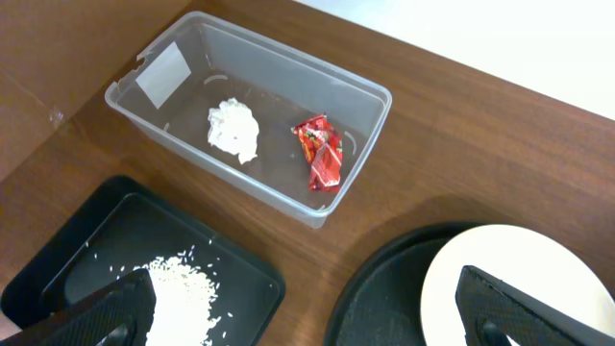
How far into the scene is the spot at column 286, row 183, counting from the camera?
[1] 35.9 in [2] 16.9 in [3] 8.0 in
2
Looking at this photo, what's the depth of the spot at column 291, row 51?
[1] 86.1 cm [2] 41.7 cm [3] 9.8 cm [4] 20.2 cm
2
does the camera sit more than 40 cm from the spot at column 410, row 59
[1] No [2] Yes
2
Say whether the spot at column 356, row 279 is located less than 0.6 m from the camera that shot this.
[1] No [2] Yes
2
